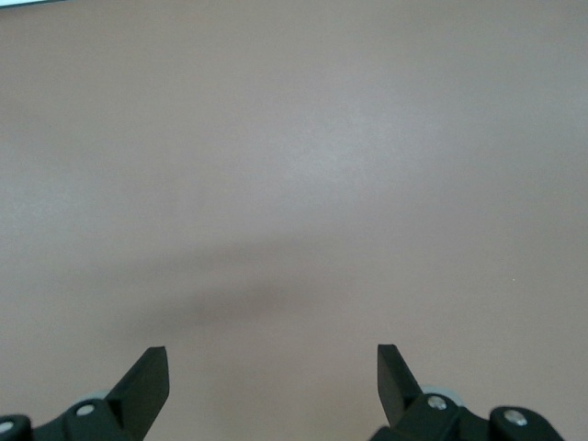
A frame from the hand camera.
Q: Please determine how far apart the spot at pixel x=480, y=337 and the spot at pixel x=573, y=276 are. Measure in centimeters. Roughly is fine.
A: 20
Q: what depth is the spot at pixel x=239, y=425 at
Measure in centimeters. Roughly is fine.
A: 65
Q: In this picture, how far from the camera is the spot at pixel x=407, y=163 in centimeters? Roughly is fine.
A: 62
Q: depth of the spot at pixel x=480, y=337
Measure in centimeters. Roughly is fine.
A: 64
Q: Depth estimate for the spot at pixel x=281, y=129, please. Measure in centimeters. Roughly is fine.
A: 62
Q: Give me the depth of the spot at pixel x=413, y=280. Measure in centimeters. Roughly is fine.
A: 64
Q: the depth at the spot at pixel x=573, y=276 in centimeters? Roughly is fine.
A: 64
